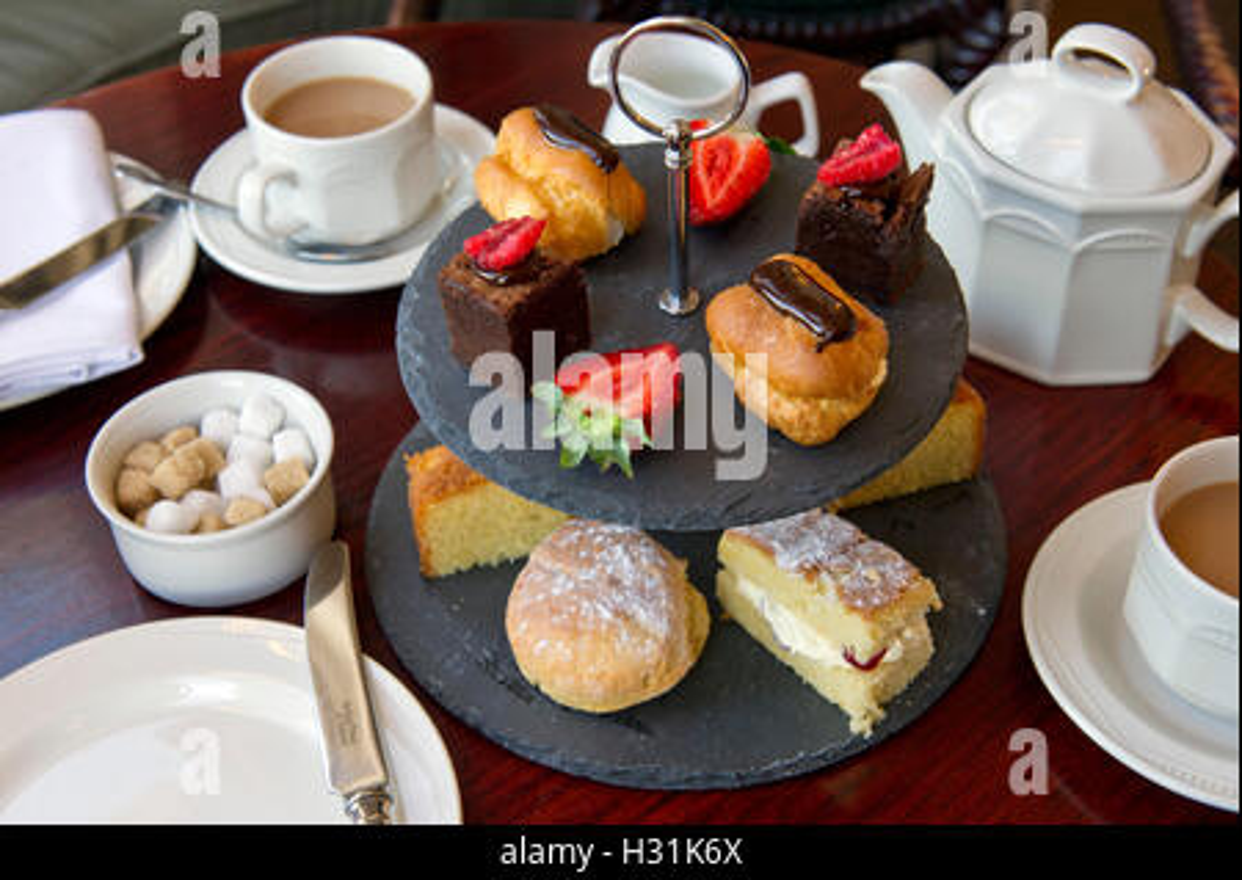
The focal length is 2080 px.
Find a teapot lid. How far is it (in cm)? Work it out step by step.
Position in the image: (1091, 120)
Edges: (975, 95), (1210, 144)
Span in the image = √((1210 − 975)² + (144 − 95)²) = 240 px
Actual span ≈ 9.6 cm
Distance = focal length × actual span / span in the image = 2080 × 9.6 / 240 = 83.2 cm
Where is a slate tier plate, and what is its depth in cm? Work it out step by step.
Position in the image: (727, 680)
Edges: (407, 663), (981, 641)
Span in the image = √((981 − 407)² + (663 − 641)²) = 574 px
Actual span ≈ 22.3 cm
Distance = focal length × actual span / span in the image = 2080 × 22.3 / 574 = 80.8 cm
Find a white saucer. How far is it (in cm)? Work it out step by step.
Position in the image: (318, 274)
Edges: (200, 244), (473, 186)
Span in the image = √((473 − 200)² + (244 − 186)²) = 279 px
Actual span ≈ 13.3 cm
Distance = focal length × actual span / span in the image = 2080 × 13.3 / 279 = 99.2 cm
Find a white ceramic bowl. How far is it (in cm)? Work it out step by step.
Position in the image: (224, 550)
Edges: (139, 398), (285, 586)
Span in the image = √((285 − 139)² + (586 − 398)²) = 238 px
Actual span ≈ 9.6 cm
Distance = focal length × actual span / span in the image = 2080 × 9.6 / 238 = 83.9 cm
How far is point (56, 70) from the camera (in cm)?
132.0
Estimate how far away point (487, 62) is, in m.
1.113
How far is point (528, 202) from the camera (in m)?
0.796
